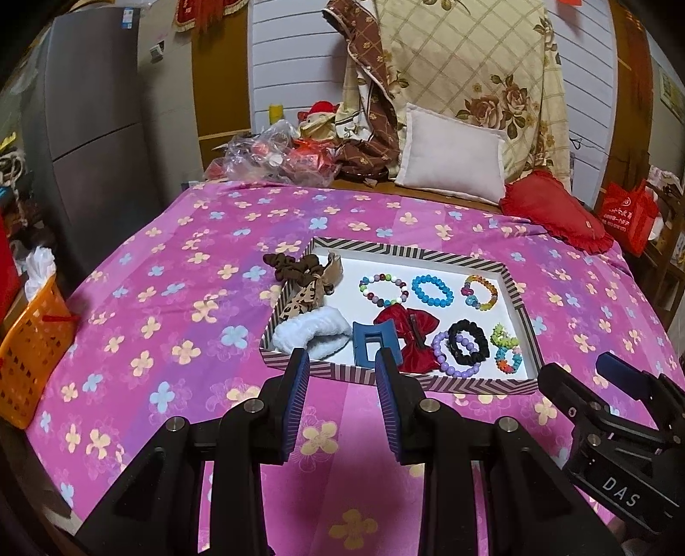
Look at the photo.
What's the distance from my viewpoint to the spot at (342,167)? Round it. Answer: Approx. 87cm
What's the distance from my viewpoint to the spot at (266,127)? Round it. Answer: Approx. 107cm
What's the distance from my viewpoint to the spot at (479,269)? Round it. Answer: Approx. 40cm
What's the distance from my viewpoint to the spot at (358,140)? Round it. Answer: Approx. 83cm
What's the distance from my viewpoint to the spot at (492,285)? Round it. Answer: Approx. 39cm
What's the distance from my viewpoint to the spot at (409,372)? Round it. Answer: Approx. 26cm
